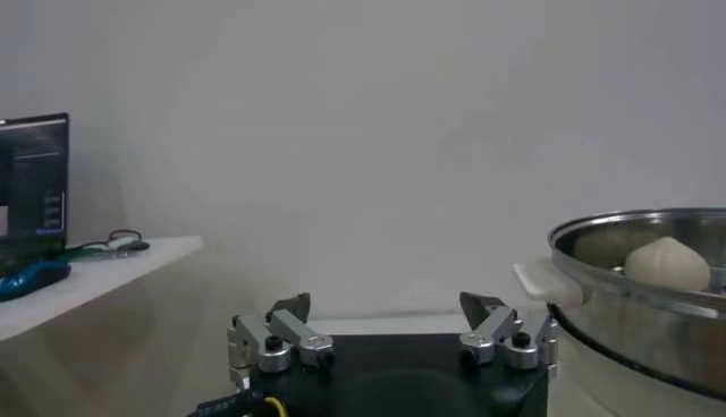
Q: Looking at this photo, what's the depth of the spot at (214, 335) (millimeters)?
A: 819 mm
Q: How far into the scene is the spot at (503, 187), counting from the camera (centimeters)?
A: 68.1 cm
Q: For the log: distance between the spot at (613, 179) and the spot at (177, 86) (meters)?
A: 0.841 m
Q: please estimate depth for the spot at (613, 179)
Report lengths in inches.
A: 25.6 in
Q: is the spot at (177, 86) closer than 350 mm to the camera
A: No
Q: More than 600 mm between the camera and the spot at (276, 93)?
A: Yes
